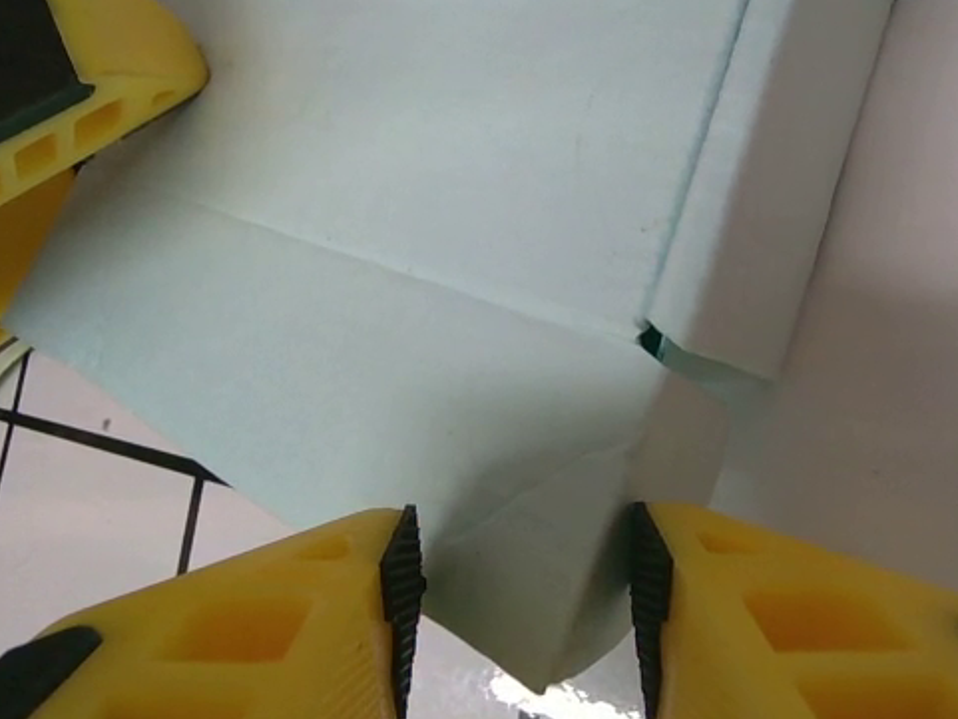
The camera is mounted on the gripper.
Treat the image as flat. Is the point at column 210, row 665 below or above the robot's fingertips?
below

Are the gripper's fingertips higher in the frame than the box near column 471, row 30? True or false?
false

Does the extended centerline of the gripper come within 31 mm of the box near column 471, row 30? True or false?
false

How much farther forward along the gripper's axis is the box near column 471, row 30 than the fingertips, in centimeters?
5.2 cm

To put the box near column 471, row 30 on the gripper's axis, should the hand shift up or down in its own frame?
up

